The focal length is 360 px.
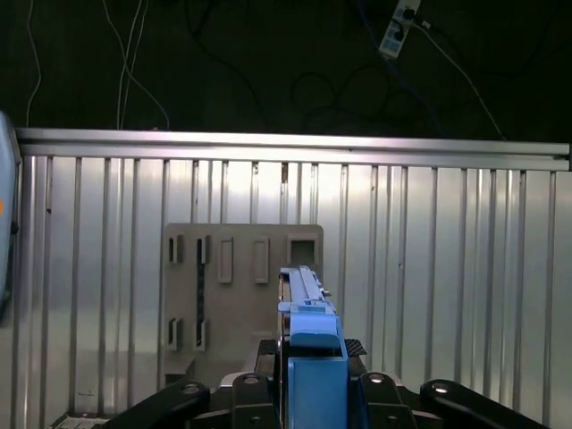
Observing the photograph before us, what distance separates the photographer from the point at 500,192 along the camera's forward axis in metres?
0.470

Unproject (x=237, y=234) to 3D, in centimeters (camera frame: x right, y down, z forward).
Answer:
(-6.1, 1.9, 46.2)

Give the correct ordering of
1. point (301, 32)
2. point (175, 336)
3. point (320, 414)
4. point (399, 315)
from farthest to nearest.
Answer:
point (301, 32) > point (399, 315) > point (175, 336) > point (320, 414)

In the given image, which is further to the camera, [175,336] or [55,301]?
[55,301]

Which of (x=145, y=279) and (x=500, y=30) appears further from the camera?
(x=500, y=30)

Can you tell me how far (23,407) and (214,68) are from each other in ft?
3.830

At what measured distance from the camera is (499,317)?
46.8 centimetres

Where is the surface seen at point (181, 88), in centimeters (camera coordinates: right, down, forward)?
(-38.1, -48.6, 131.0)

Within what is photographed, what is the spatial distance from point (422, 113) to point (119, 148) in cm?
113.6

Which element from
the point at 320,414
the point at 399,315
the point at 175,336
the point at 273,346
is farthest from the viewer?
the point at 399,315

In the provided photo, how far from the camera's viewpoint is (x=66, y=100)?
1325mm

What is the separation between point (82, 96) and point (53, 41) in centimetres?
24.8

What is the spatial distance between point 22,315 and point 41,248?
0.313ft

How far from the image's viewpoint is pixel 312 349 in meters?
0.126

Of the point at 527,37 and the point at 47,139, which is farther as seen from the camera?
the point at 527,37

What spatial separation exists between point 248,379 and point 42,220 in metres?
0.486

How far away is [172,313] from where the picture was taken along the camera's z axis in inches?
18.32

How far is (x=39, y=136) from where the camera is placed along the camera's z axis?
1.554 ft

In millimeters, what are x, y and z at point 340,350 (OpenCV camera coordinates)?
(20, 47, 128)

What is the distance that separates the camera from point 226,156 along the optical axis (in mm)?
473

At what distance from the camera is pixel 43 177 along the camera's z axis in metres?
0.475

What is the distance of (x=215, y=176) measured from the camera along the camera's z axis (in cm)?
47.3

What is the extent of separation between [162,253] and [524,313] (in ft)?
1.610
